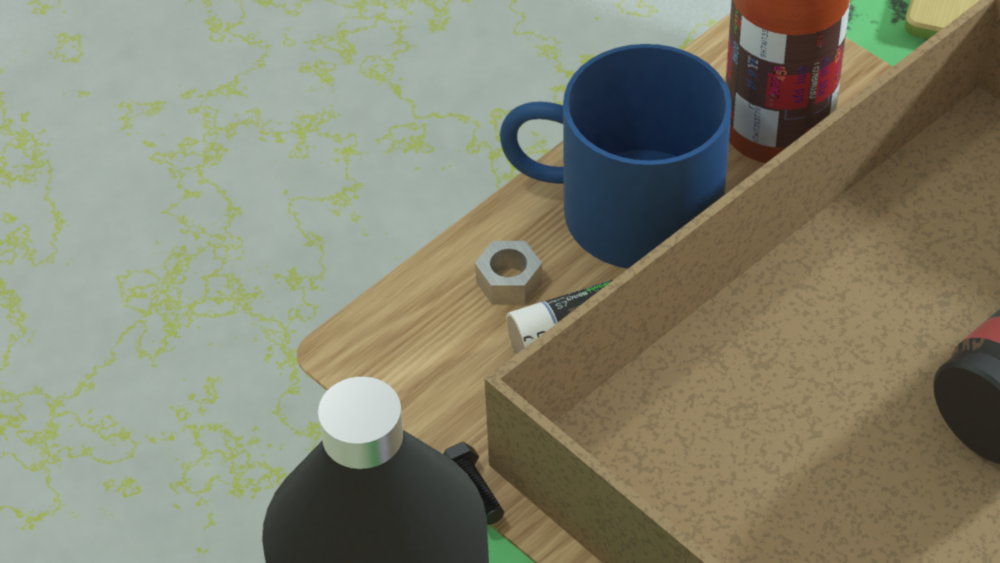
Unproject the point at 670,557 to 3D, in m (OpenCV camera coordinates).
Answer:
(0.081, 0.131, 1.065)

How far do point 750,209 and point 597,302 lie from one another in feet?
0.385

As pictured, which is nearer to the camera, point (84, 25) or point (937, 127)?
point (937, 127)

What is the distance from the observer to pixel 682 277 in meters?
1.193

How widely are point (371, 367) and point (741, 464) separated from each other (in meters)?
0.207

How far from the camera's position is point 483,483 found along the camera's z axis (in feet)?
3.765

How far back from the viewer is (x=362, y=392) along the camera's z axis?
81.8 centimetres

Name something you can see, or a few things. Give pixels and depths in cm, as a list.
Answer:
- nut (505, 259): 125.0 cm

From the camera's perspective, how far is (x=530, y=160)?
1.266 m

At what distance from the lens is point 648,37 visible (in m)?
2.447

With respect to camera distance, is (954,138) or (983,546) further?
(954,138)

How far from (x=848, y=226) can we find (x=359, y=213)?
1085 millimetres

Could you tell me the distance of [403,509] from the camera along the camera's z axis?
0.831m

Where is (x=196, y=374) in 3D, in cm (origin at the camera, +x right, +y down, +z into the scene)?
(-29.4, 9.1, 216.7)

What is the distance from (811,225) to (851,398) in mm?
122

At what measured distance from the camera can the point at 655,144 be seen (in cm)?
130.0

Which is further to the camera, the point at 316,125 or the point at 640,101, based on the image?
the point at 316,125

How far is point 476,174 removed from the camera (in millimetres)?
2324
